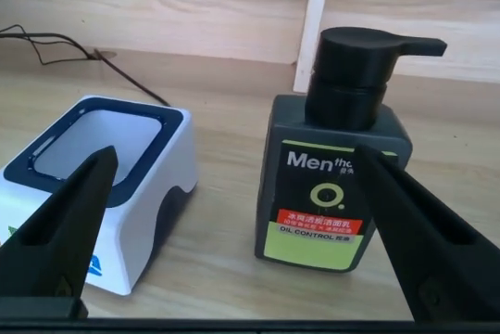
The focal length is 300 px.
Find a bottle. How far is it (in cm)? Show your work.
Location: (315, 228)
Edges: (297, 265), (374, 30)
Span in the image = √((374 − 297)² + (265 − 30)²) = 247 px
Actual span ≈ 13.4 cm
Depth = focal length × actual span / span in the image = 300 × 13.4 / 247 = 16.3 cm
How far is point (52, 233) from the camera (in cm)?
8.4
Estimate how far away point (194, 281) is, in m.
0.187
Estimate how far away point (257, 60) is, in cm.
49.3
